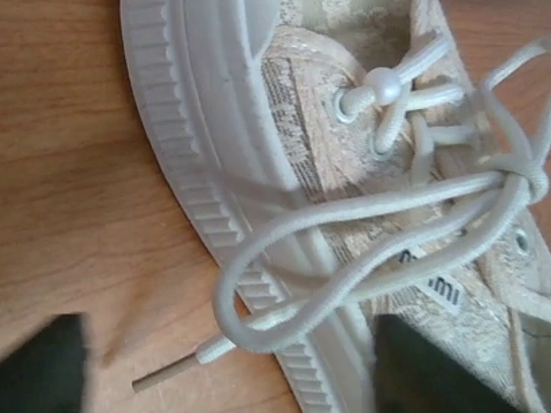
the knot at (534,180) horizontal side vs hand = Right
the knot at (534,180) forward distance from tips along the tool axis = 5 cm
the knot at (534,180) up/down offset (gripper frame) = Up by 1 cm
